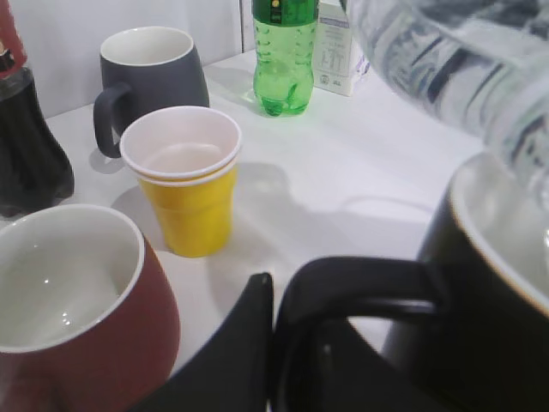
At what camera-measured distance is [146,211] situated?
32.4cm

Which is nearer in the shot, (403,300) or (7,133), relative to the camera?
(403,300)

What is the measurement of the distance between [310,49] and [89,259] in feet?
0.959

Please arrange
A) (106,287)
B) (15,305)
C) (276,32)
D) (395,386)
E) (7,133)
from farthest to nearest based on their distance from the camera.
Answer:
(276,32) → (7,133) → (106,287) → (15,305) → (395,386)

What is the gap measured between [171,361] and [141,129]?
0.455ft

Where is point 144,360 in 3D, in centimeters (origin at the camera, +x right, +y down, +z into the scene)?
(-5.8, 7.5, 18.9)

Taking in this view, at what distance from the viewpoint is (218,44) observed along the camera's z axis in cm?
52.9

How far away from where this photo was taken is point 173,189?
9.31 inches

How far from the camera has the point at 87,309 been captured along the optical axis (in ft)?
0.795

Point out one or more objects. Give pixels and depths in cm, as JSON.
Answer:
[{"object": "yellow paper cup", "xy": [184, 181], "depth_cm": 23.5}, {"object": "dark grey mug", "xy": [150, 81], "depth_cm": 34.5}, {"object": "brown-red mug", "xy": [74, 309], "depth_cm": 23.9}, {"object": "bright green soda bottle", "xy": [283, 51], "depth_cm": 39.9}, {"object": "white carton", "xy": [334, 48], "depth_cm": 44.2}]

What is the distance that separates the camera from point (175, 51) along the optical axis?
1.274 ft

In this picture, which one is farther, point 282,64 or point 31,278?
point 282,64

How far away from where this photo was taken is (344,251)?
0.296 m

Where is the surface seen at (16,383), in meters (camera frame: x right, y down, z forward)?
(-0.096, 0.071, 0.158)

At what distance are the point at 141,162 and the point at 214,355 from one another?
191 mm

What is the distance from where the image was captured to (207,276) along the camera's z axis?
27.9 centimetres

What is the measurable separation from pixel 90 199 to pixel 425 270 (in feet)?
1.001

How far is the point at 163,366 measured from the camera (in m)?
0.206
